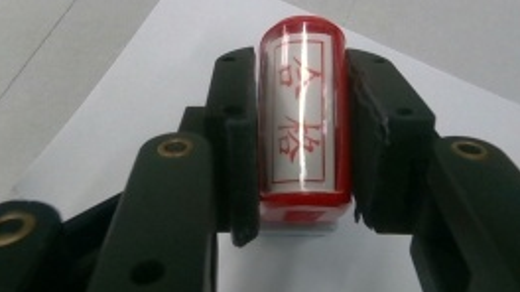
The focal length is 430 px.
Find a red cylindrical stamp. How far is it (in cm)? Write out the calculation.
Pixel: (302, 91)
Endpoints: (299, 16), (307, 223)
Size in the image = √((307 − 299)² + (223 − 16)²) = 207 px
Real size ≈ 5.1 cm
Distance from the camera = focal length × real size / size in the image = 430 × 5.1 / 207 = 10.6 cm
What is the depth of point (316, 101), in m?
0.10
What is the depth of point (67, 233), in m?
0.07
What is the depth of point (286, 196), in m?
0.10
